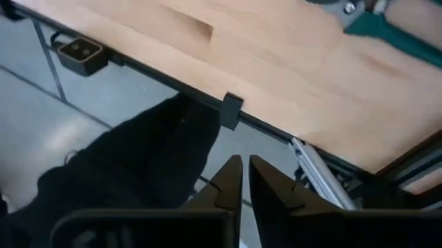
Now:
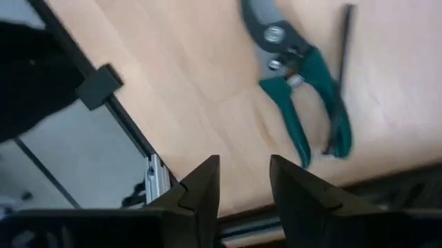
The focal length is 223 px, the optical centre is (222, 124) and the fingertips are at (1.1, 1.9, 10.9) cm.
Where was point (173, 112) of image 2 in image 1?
[289, 99]
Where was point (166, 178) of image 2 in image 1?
[314, 153]
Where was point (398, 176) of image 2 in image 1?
out of view
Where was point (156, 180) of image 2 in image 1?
[306, 157]
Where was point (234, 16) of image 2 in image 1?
out of view
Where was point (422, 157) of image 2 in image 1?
out of view
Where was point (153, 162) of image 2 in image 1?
[296, 144]
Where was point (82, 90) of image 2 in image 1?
[221, 119]
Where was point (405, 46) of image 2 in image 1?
out of view
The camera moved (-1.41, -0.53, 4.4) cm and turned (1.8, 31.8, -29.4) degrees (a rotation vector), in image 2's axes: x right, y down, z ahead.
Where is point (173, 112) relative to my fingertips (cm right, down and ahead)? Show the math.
Same point in image 1: (289, 99)
Lens distortion: small
Corrected for the turn = (289, 99) rotated by (-1.8, -31.8, 29.4) degrees = (169, 110)
Disparity in x = 169 − 173 = -4 px, too small to triangulate
Estimated depth ≈ 23.8 cm
Right of the camera = (x − centre x) × depth ÷ focal length = (173 − 222) × 23.8 ÷ 223 = -5.2 cm
Down from the camera = (y − centre y) × depth ÷ focal length = (112 − 124) × 23.8 ÷ 223 = -1.3 cm
From the fingertips = (right, down, depth) − fingertips = (-5.2, -1.3, 23.8) − (1.1, 1.9, 10.9) = (-6.3, -3.2, 12.9) cm
Between the fingers? no
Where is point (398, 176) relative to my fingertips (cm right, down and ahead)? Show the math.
Same point in image 1: out of view, so can't triangulate
Estimated depth ≈ 19.1 cm
Right of the camera ≈ 15.3 cm
Down from the camera ≈ 4.5 cm
From the fingertips = (right, down, depth) − fingertips = (15.3, 4.5, 19.1) − (1.1, 1.9, 10.9) = (14.2, 2.6, 8.2) cm
Between the fingers? no
